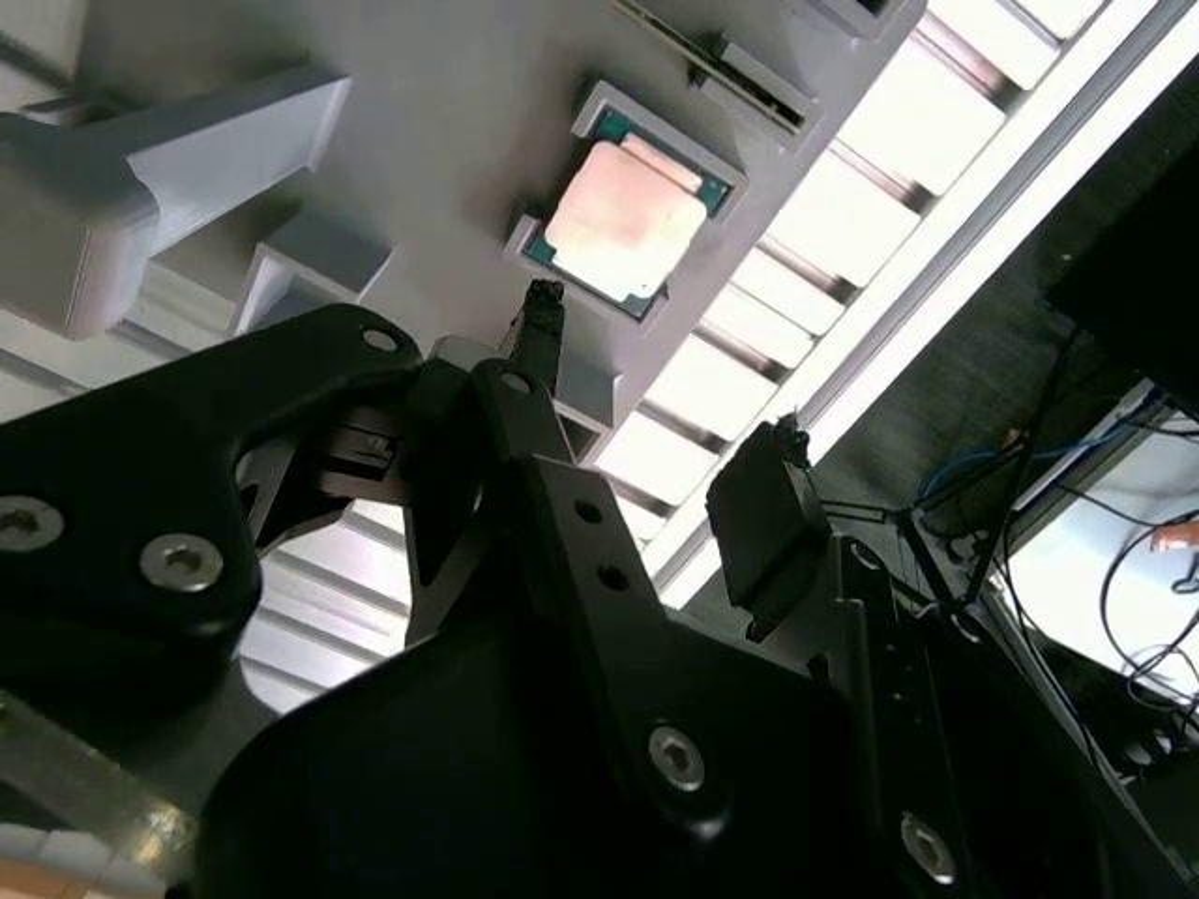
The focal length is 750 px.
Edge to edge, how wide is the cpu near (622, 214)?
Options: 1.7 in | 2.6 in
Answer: 1.7 in
